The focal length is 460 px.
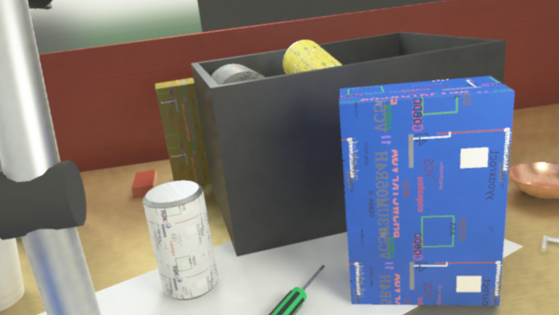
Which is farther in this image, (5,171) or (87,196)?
(87,196)

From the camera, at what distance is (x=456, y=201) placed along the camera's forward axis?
42.6cm

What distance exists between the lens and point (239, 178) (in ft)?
1.833

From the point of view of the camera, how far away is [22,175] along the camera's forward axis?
33.1cm

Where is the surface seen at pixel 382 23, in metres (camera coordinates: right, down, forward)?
(0.222, -0.290, 1.012)

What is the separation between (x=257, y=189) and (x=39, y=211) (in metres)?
0.283

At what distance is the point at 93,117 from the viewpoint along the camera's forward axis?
990 millimetres

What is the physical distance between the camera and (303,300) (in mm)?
476

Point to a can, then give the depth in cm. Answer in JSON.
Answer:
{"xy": [181, 239], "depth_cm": 48.3}

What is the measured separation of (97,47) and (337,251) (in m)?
0.678

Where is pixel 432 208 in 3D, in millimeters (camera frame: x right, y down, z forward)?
(141, 47, 431)

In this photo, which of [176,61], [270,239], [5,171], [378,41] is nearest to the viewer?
[5,171]

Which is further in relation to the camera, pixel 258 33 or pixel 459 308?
pixel 258 33

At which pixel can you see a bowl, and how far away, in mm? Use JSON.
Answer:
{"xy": [548, 179], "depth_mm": 700}

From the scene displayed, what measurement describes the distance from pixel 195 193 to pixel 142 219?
10.99 inches

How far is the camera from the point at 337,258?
56.5 centimetres

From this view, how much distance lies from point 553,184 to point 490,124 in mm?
371

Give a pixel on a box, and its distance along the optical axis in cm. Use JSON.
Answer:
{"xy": [427, 190], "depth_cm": 42.6}

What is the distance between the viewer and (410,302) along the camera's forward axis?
469 mm

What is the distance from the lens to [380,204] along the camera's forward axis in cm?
43.6
